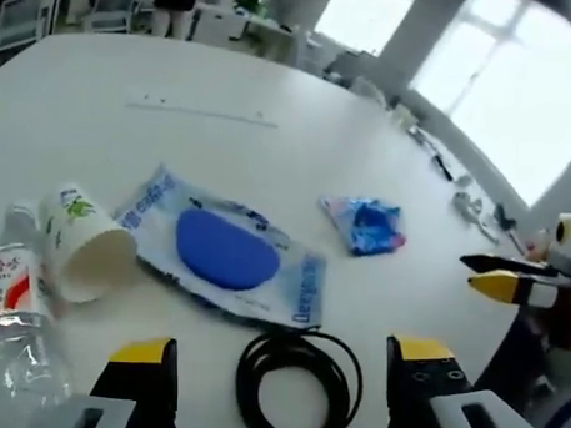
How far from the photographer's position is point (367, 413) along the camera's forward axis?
0.647ft

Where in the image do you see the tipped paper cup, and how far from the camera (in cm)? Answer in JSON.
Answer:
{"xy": [88, 243], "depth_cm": 13.9}

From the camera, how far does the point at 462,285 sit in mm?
446

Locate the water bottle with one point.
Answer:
(16, 308)

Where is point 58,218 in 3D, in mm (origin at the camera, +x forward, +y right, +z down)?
(142, -167, 1)

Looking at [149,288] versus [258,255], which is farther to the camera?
[258,255]

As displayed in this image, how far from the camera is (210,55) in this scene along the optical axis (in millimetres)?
732

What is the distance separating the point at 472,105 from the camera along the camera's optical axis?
1.84 metres

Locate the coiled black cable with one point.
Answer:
(299, 393)

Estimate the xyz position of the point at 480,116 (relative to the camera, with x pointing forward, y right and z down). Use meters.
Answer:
(1.797, 1.756, -0.901)

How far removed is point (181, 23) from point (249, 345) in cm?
277.4

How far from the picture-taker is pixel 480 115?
1.79 m

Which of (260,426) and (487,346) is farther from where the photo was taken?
(487,346)

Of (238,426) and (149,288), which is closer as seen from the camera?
(238,426)

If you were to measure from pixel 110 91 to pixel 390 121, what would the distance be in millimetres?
1140

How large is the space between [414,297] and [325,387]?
0.700ft

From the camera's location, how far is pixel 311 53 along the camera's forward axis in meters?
2.89

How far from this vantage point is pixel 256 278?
0.25 m

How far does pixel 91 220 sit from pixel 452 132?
263.7 centimetres

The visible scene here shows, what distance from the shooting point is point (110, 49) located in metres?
0.52

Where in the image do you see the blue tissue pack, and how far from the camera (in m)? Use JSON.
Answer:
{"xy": [364, 225], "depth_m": 0.387}
